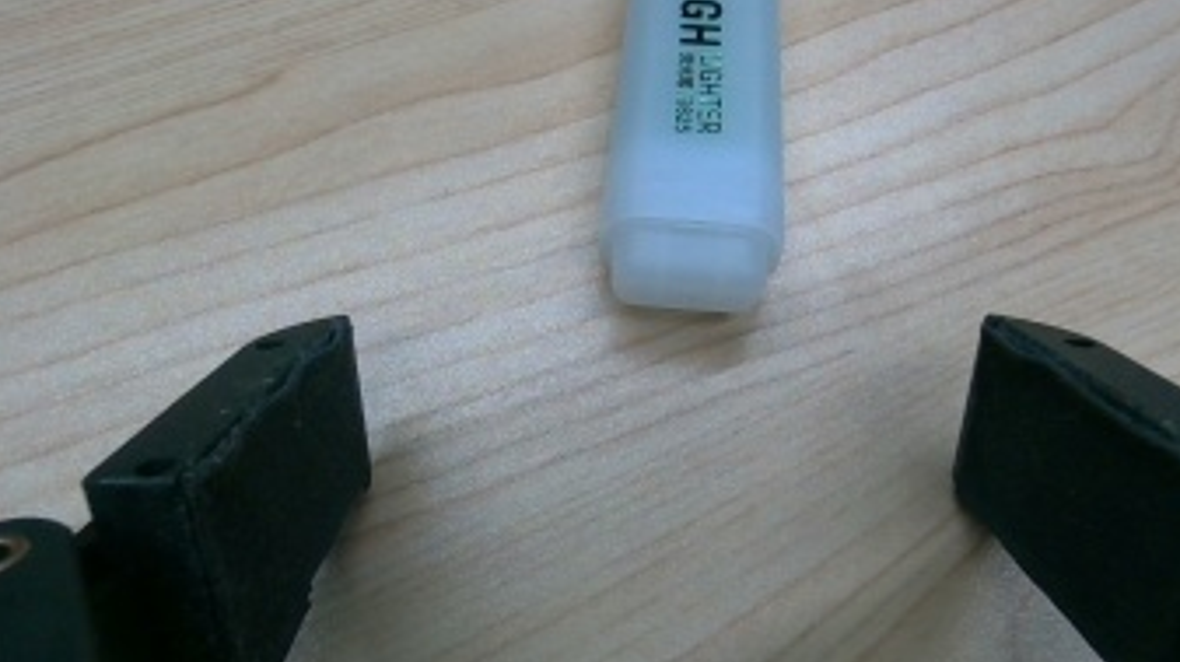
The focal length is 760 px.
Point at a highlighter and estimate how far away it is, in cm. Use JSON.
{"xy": [691, 194], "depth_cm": 10.4}
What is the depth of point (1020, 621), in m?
0.096
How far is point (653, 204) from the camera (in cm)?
10.3
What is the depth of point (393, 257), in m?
0.116
